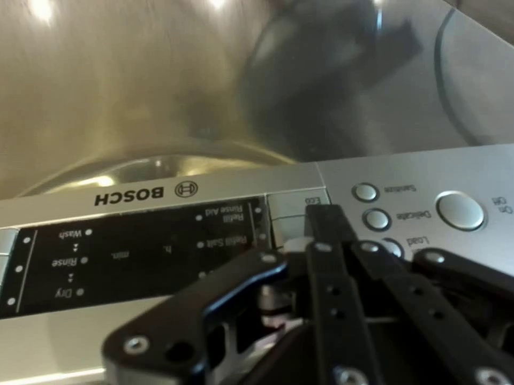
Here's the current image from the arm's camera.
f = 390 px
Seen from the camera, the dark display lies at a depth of 6.9 inches.
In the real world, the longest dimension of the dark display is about 4.6 inches.
